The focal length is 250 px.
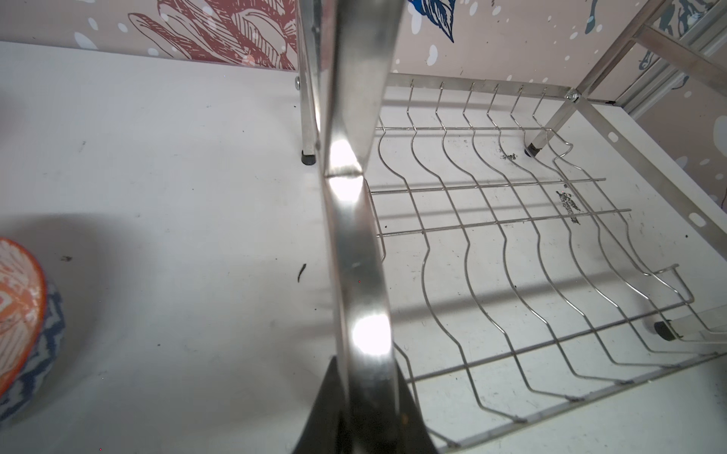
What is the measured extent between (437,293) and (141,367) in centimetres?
21.6

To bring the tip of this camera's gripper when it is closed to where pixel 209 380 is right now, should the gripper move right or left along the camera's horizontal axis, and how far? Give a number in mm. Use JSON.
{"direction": "left", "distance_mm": 98}

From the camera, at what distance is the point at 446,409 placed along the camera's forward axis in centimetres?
18.1

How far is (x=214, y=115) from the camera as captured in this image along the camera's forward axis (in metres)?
0.289

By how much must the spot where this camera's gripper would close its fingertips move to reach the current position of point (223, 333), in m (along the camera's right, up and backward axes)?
(-0.097, -0.024, -0.087)

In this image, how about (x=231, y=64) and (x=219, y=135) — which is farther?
(x=231, y=64)

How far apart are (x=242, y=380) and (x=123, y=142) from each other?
0.242 metres

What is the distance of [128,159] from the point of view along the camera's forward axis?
24.0 centimetres

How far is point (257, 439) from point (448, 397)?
130mm

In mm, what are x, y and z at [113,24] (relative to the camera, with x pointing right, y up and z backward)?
(-316, 234, -324)

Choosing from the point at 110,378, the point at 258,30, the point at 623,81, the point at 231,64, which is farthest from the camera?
the point at 623,81

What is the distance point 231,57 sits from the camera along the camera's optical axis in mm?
372

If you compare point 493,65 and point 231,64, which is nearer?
point 231,64

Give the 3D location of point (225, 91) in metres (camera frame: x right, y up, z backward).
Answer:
(-0.168, 0.149, -0.314)

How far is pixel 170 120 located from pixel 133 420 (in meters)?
0.254

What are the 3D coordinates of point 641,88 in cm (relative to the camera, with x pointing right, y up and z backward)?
(55.5, 24.6, -50.7)

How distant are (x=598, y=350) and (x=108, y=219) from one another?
1.398ft

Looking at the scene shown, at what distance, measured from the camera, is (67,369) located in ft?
0.512

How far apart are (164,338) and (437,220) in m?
0.237

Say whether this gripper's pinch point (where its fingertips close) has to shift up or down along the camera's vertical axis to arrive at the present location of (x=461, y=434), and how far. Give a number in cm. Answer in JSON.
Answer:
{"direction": "down", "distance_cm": 8.7}

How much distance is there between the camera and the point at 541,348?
0.701 ft

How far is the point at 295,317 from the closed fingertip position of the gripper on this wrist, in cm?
11.5

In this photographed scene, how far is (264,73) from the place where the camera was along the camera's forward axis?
34.7cm

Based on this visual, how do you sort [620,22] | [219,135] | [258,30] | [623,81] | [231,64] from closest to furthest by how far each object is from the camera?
[219,135]
[258,30]
[231,64]
[620,22]
[623,81]

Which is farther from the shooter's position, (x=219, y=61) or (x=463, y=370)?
(x=219, y=61)

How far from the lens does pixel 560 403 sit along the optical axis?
0.649ft

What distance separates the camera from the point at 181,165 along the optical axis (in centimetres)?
24.7
